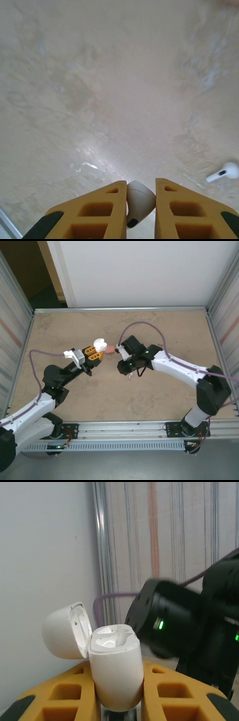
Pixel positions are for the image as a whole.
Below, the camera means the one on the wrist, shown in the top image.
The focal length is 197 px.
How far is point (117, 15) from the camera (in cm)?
23.8
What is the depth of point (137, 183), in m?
0.09
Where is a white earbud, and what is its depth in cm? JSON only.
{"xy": [140, 199], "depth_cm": 8.9}
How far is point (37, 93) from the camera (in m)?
0.27
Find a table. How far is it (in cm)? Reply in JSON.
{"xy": [97, 79], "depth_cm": 24.3}
